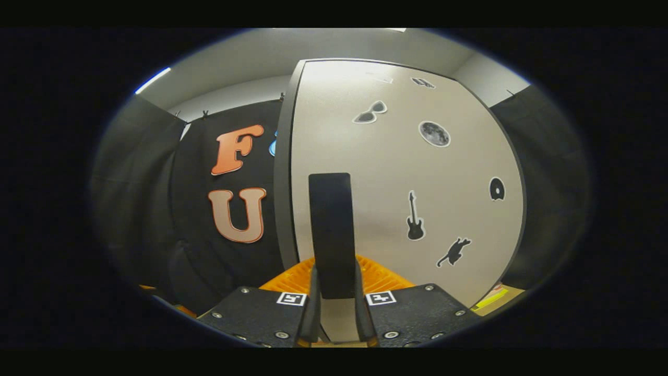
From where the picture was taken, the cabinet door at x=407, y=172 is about 163 millimetres away.
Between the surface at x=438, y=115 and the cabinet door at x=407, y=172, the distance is 124 millimetres.
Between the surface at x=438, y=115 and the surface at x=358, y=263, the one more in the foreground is the surface at x=358, y=263.
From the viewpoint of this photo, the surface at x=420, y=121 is 177 millimetres away.
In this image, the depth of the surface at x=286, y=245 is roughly 148 millimetres.
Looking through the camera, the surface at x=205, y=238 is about 349 millimetres away.
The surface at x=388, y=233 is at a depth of 153 millimetres.
